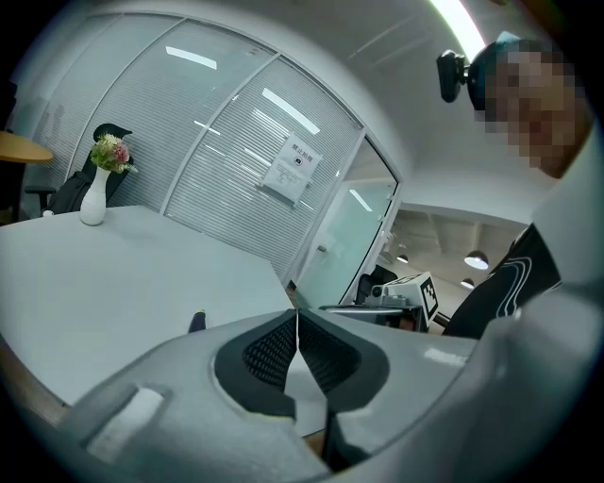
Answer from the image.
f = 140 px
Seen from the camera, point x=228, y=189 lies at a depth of 37 inches.
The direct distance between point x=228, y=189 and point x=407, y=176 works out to 94 inches.
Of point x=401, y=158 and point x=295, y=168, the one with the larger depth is point x=401, y=158.
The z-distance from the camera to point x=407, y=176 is 70 inches.
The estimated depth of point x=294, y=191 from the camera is 45 inches.
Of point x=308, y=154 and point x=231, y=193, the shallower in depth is point x=231, y=193.
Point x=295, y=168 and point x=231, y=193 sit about 21 inches from each other.
